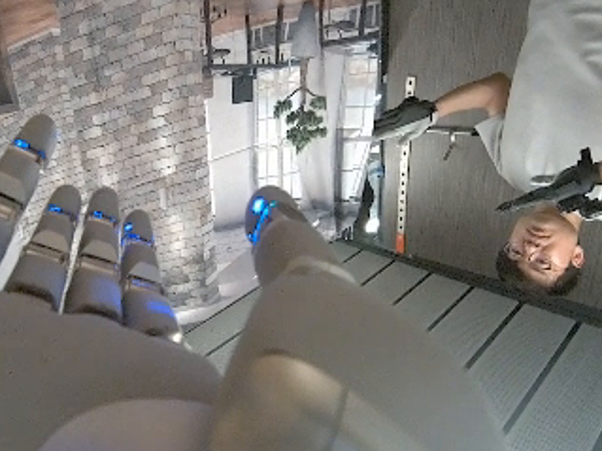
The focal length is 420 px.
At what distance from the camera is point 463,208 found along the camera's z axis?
7.565 ft

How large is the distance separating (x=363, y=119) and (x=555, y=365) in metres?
1.25

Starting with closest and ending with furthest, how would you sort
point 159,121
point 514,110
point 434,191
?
point 159,121 < point 514,110 < point 434,191

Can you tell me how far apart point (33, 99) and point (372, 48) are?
35.19 inches

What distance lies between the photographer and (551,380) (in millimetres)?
1844

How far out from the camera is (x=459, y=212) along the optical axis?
232.3 centimetres

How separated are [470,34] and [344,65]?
1144 millimetres

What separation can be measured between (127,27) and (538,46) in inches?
45.13

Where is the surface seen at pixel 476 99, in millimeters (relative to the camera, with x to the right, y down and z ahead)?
(510, -370, 1523)

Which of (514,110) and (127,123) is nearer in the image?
(127,123)

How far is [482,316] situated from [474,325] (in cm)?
7.8

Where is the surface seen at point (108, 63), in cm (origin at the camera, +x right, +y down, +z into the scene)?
(-30.8, -24.5, 61.4)

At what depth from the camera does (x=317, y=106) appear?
108.5 centimetres

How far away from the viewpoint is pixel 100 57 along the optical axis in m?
0.60

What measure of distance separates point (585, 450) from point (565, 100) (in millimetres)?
987

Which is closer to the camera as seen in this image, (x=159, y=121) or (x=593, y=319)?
(x=159, y=121)

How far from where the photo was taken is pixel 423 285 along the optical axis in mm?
2359

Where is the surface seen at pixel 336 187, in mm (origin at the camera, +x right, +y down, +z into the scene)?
(82, -99, 1246)

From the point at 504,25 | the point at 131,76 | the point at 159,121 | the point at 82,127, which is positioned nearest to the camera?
the point at 82,127

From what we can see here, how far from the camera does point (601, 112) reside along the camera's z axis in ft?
4.29

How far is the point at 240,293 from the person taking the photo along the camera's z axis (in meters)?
1.02

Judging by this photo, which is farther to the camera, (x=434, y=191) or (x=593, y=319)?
(x=434, y=191)

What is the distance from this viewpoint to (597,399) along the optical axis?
1.78 metres
